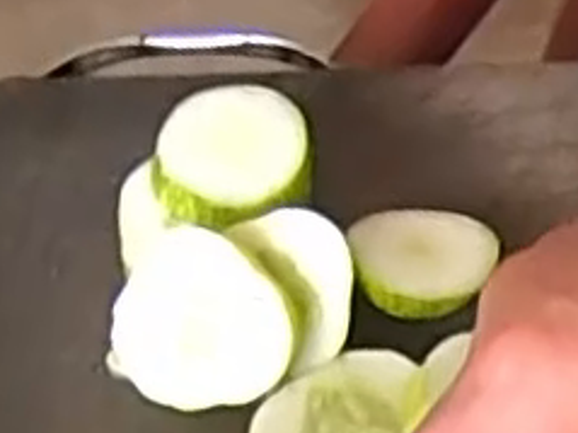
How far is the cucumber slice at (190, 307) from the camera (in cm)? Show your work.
Endpoints: (198, 227), (198, 412)
Physical size ≈ 5.2 cm
Size in the image = 412 - 227 = 185 px
Focal length ≈ 1430 px
Distance from the camera = focal length × physical size / size in the image = 1430 × 5.2 / 185 = 40.2 cm
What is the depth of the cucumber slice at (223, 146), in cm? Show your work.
Endpoints: (152, 156), (312, 156)
Physical size ≈ 4.7 cm
Size in the image = 312 - 152 = 160 px
Distance from the camera = focal length × physical size / size in the image = 1430 × 4.7 / 160 = 42.0 cm
